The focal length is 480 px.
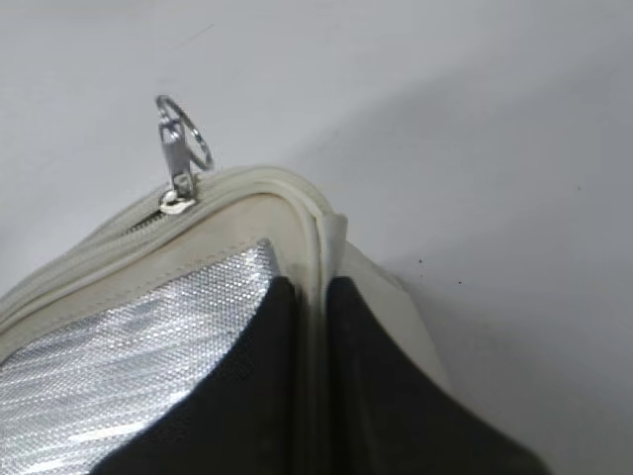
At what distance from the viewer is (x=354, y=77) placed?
31.9 centimetres

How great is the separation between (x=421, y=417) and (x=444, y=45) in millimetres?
277

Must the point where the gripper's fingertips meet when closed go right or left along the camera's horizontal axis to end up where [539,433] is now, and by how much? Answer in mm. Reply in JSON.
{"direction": "right", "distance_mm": 96}

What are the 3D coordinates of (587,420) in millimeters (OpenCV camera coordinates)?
(112, 84, 204)

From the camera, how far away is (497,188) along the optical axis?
10.06 inches

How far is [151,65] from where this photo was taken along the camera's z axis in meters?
0.406

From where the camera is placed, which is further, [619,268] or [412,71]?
[412,71]

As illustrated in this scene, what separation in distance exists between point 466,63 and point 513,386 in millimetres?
181

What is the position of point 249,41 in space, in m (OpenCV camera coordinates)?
(-0.052, -0.136, 0.371)

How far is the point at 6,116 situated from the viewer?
46.2 cm

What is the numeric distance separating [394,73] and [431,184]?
0.083m

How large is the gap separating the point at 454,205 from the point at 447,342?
0.072 metres

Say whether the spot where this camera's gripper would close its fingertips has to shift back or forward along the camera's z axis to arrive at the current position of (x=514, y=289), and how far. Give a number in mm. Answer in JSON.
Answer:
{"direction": "forward", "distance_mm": 113}

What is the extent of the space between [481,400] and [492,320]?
3.7 cm

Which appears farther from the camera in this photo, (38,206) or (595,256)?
(38,206)

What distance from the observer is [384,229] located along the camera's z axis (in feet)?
0.892

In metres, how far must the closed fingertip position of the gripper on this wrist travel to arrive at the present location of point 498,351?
0.141

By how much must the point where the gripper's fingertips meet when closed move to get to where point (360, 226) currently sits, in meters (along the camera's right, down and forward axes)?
(0.025, -0.022, 0.157)

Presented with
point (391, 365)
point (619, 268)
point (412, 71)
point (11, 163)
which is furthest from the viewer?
point (11, 163)

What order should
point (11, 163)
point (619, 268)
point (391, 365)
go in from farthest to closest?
point (11, 163), point (619, 268), point (391, 365)

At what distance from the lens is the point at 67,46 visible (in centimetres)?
46.7

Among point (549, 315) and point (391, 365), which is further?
point (549, 315)

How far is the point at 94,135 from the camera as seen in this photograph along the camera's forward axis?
15.79 inches

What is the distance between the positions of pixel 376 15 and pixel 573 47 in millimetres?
126

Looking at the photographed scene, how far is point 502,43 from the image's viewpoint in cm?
28.5

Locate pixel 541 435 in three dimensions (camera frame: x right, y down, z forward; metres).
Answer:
(0.095, 0.092, 0.209)

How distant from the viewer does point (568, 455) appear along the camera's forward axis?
7.97 inches
